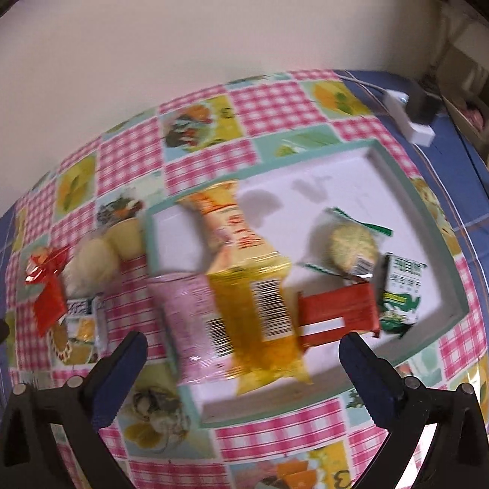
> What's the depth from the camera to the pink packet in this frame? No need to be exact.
19 cm
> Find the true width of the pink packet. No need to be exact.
5 cm
